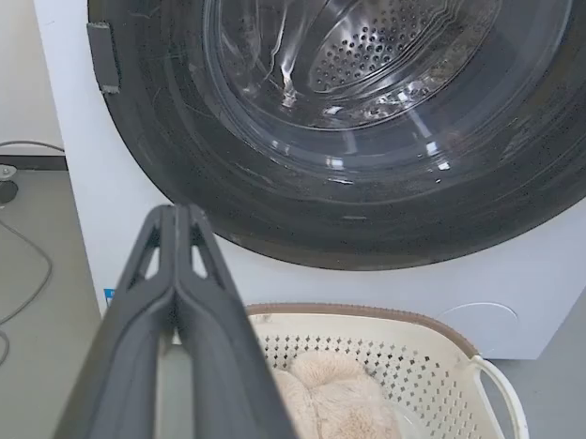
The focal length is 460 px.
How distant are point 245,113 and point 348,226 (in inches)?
6.27

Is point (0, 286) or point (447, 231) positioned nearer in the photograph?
point (447, 231)

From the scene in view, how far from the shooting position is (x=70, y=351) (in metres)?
0.665

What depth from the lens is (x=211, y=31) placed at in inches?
16.26

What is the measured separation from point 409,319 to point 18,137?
0.947m

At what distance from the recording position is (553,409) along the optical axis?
693 mm

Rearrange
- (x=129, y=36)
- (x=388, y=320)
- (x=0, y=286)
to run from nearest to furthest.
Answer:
(x=129, y=36), (x=388, y=320), (x=0, y=286)

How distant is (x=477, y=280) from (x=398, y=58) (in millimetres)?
286

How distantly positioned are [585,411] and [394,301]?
301 millimetres

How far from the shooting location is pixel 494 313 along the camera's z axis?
2.125 ft

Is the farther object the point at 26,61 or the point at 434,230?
the point at 26,61

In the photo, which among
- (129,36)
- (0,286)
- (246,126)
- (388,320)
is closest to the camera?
(129,36)

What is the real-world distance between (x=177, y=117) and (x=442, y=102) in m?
0.270

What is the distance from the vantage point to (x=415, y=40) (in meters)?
0.469

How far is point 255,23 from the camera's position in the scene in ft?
1.429

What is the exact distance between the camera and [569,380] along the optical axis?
0.733 metres

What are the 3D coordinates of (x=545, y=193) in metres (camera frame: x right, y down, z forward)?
(0.228, -0.025, 0.481)

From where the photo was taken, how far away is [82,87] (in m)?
0.406

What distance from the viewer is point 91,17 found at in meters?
0.348

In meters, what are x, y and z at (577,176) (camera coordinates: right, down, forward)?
(0.250, -0.040, 0.469)

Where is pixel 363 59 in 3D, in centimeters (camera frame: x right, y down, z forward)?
(6.9, -16.0, 47.6)

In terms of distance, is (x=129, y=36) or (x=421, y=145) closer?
(x=129, y=36)

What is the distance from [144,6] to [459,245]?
38.3cm
